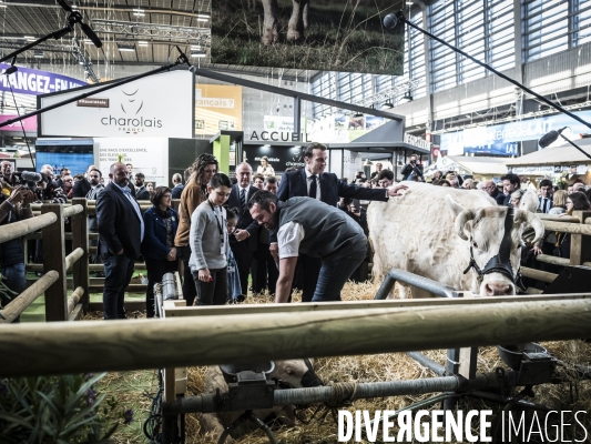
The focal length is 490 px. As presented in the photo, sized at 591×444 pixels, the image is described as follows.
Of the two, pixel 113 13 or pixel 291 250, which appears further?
pixel 113 13

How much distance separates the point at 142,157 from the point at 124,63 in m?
26.8

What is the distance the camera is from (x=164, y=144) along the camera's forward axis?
12.5m

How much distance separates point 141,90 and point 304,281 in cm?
878

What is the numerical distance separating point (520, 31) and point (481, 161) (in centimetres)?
589

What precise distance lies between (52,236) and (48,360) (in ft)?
10.6

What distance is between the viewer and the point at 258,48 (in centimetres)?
922

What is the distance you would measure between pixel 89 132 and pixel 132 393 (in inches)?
410

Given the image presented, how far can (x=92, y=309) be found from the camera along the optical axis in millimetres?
5282

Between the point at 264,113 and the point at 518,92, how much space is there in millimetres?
20944

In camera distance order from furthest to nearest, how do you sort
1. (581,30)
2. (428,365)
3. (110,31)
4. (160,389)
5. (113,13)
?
1. (113,13)
2. (110,31)
3. (581,30)
4. (428,365)
5. (160,389)

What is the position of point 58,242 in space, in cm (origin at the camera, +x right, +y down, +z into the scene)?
(-181, 16, 377)

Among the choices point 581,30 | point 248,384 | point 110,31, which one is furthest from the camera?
point 110,31

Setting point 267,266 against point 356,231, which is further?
point 267,266

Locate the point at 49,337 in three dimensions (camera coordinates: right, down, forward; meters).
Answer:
(-0.43, 0.20, 0.86)

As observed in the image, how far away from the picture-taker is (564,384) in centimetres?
311

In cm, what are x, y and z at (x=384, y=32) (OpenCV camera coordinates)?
(182, -387, 1013)

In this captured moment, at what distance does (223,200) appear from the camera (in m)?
4.05

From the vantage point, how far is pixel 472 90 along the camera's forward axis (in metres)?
24.1

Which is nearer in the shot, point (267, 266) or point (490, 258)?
point (490, 258)

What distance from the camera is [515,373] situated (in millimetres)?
2222

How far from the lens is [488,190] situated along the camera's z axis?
26.5 feet

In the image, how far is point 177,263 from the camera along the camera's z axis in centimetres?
498
